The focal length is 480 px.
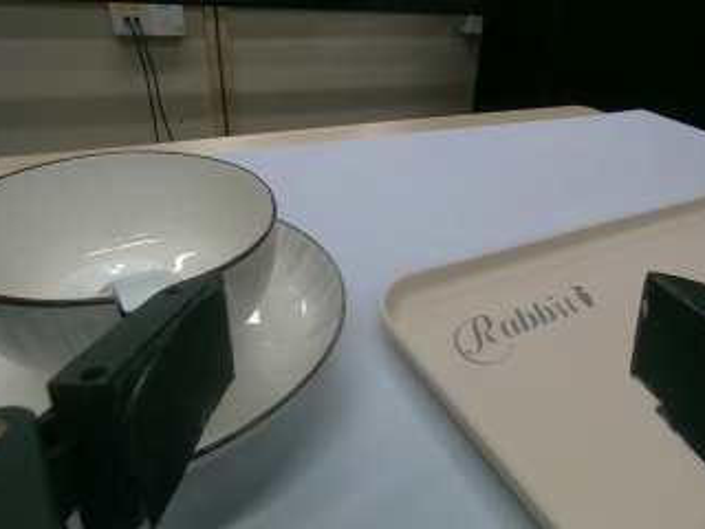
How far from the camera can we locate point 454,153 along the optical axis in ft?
1.492

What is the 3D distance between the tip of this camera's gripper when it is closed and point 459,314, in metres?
0.145

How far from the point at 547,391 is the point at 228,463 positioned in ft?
0.451

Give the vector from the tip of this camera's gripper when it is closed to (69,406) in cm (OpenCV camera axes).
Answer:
(-5.3, 1.0, -5.1)

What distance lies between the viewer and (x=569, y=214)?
14.19 inches

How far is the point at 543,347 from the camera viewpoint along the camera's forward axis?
0.232 metres

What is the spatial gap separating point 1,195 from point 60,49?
1199 mm

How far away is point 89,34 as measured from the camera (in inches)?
46.05

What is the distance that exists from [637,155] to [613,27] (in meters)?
1.004

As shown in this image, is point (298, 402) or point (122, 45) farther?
point (122, 45)

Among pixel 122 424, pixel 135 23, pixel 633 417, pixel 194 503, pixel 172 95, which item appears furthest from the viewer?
pixel 172 95

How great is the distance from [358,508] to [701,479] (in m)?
0.133

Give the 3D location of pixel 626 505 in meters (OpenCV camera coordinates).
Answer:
(0.099, 0.087, 0.165)

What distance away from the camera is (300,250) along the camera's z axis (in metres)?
0.251

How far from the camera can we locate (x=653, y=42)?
1.144m

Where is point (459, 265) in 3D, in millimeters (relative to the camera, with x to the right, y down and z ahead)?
(63, 1, 275)

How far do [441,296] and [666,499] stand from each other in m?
0.136

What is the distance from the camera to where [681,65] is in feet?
3.566

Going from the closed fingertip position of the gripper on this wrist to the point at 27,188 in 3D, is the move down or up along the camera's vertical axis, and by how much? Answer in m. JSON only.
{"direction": "up", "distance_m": 0.039}

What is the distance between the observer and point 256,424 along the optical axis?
0.153 m

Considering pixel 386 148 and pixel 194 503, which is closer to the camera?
pixel 194 503

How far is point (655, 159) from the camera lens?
477mm

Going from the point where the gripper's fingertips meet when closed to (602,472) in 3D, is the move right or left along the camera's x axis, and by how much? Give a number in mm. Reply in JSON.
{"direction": "right", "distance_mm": 78}

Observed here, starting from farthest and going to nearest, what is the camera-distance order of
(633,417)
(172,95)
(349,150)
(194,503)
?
(172,95) → (349,150) → (633,417) → (194,503)

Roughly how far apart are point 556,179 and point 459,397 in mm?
286

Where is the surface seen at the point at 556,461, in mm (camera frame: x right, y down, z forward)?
(79, 76, 179)

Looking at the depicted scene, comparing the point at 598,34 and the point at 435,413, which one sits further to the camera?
the point at 598,34
